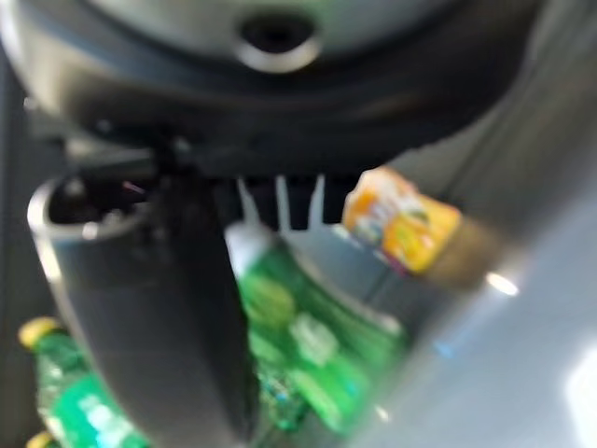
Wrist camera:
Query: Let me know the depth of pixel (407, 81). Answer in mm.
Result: 51 mm
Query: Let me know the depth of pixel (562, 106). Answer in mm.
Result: 170 mm
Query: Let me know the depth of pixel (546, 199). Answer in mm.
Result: 144 mm
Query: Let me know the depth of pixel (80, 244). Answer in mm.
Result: 51 mm
